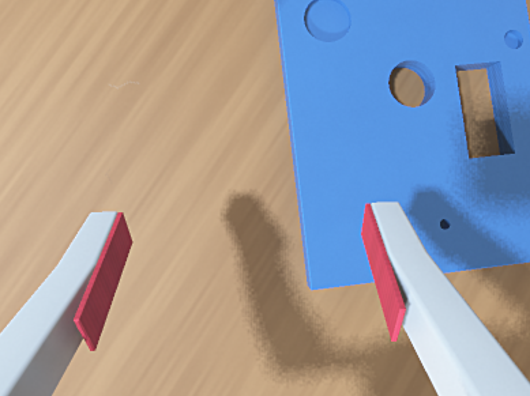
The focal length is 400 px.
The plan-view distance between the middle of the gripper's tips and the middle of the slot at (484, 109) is 0.130 m.
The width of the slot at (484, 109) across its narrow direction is 0.024 m.
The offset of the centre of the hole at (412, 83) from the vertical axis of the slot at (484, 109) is 0.039 m.
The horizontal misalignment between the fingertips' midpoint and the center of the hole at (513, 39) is 0.162 m.
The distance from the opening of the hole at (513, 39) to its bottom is 0.004 m.
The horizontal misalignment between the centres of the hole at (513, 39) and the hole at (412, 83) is 0.059 m.
